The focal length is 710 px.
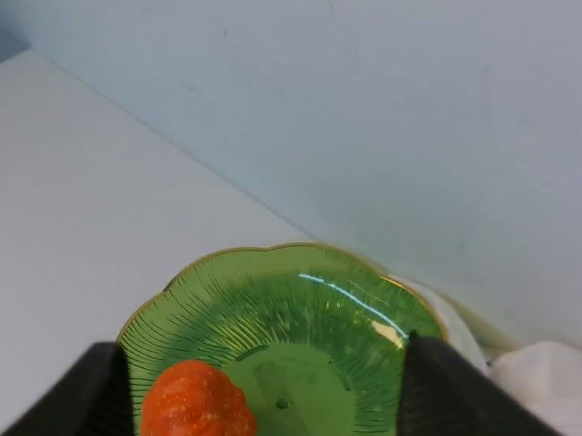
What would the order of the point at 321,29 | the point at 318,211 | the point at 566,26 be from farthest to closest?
the point at 318,211 → the point at 321,29 → the point at 566,26

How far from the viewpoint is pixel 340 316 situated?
1.713 feet

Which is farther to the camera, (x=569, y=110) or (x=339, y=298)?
(x=339, y=298)

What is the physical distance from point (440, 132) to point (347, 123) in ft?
0.226

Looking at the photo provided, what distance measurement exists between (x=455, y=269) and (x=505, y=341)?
6.2 centimetres

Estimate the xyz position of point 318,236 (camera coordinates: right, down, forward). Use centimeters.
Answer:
(2.2, 1.5, 57.3)

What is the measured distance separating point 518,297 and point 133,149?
1.194ft

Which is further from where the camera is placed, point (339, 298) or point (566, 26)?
point (339, 298)

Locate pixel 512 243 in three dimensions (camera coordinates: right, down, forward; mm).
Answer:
(128, 15, 426)

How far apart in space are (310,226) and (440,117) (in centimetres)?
19.7

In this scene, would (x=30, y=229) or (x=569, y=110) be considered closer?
(x=569, y=110)

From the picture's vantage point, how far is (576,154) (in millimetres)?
354

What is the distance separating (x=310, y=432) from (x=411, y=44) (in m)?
0.262

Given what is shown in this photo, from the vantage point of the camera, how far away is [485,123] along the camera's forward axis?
0.376m

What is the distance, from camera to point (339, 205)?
1.717ft

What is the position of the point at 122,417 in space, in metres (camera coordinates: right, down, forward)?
(-0.022, 0.026, 0.091)

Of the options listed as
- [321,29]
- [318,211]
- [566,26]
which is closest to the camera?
[566,26]

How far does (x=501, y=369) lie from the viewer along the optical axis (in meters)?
0.464

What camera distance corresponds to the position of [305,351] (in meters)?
0.516

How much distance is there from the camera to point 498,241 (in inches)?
17.00

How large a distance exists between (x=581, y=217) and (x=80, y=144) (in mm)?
444

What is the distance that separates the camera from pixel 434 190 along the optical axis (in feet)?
1.440

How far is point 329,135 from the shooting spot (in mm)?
473
